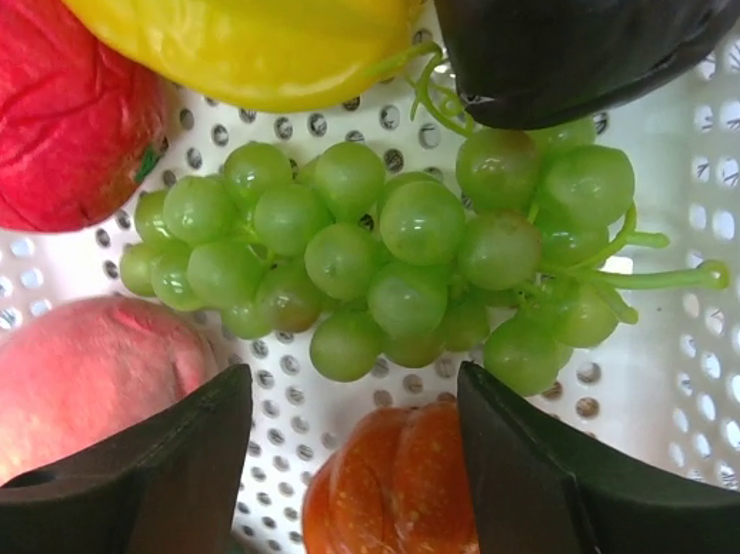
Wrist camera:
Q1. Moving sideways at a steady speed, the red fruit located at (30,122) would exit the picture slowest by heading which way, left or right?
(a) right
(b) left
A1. (a)

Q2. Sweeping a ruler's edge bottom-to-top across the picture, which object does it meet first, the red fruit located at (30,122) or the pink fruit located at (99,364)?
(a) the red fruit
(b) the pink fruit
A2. (b)

